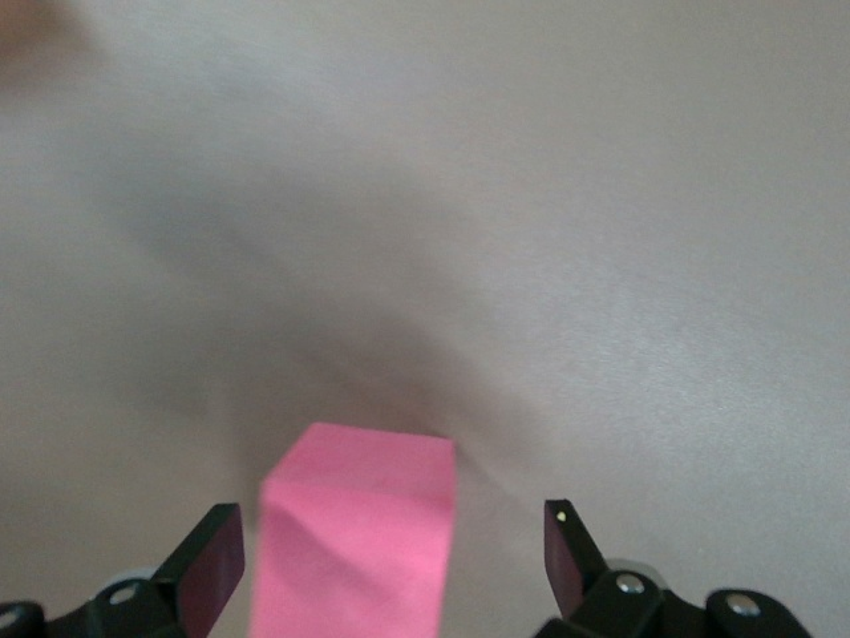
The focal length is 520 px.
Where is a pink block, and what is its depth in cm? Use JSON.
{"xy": [359, 501], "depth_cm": 14.9}
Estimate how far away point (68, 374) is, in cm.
21.4
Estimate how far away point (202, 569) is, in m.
0.12
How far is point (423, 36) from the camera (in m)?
0.20
